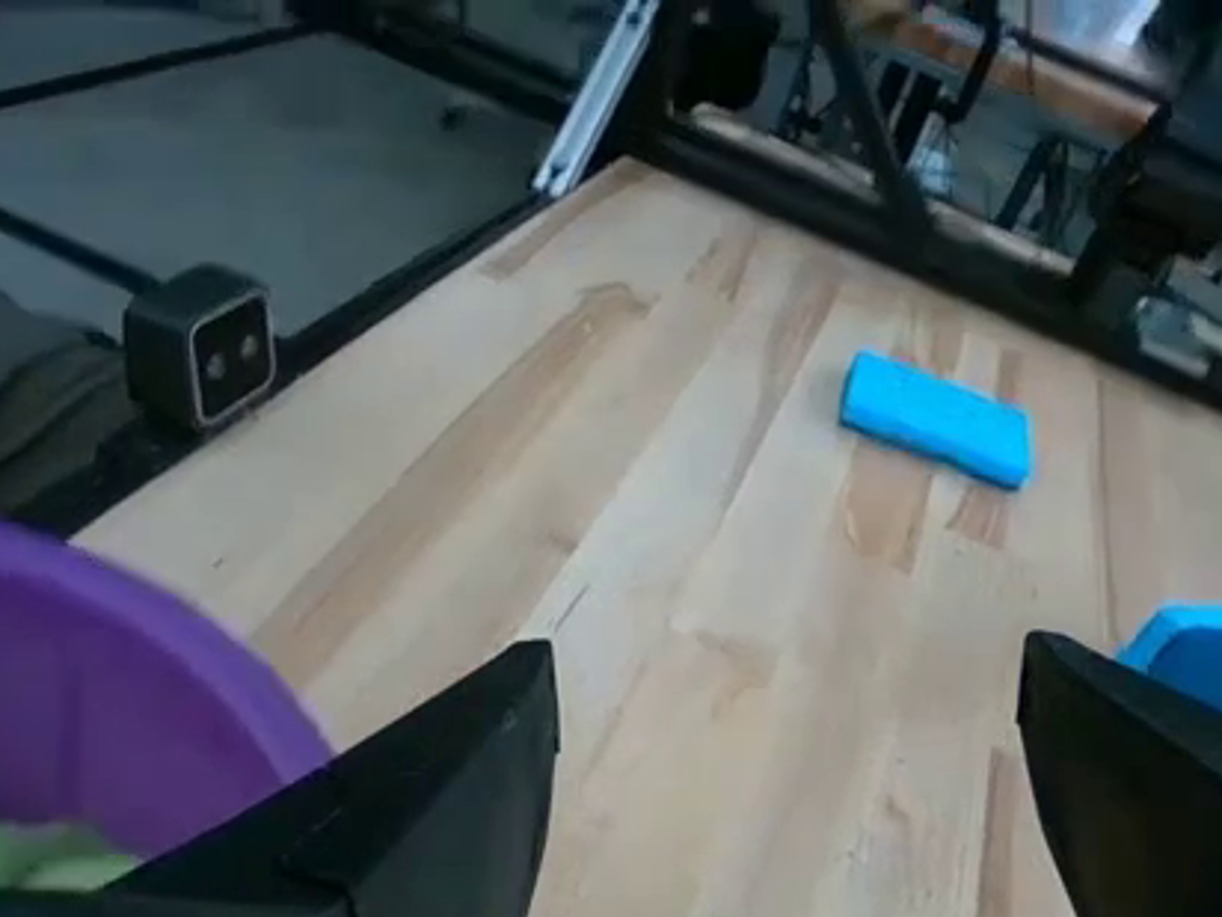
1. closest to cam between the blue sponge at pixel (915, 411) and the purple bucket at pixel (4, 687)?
the purple bucket
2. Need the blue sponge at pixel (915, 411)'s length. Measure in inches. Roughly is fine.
about 4 in
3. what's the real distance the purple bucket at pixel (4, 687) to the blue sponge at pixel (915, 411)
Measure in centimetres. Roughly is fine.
about 43 cm
